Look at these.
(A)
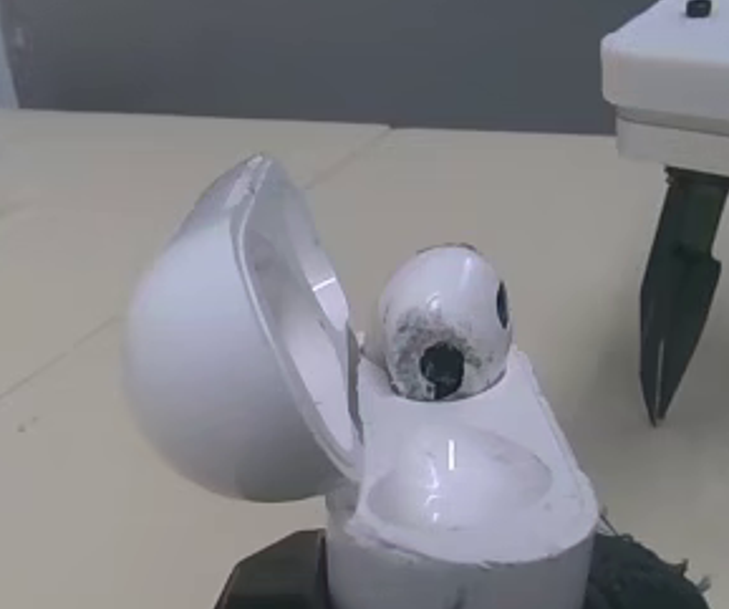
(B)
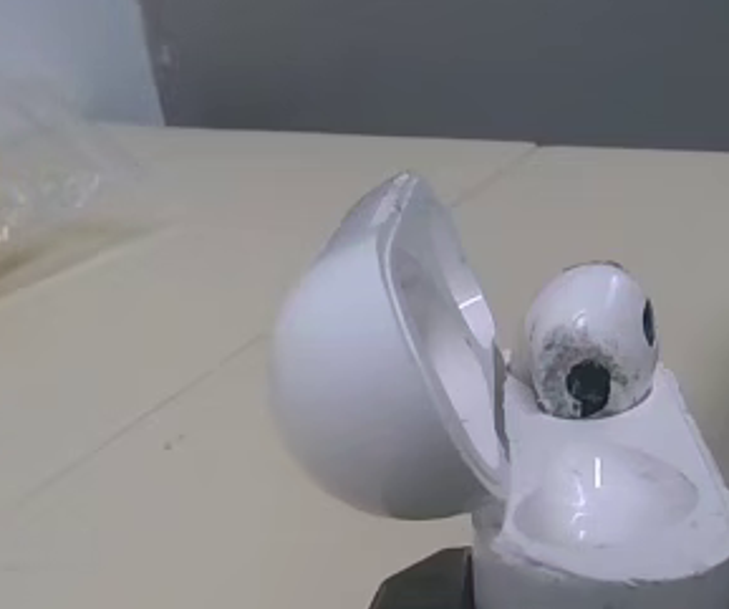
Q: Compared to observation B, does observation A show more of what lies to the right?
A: Yes
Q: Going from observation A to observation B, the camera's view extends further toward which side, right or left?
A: Left
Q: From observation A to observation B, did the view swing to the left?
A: Yes
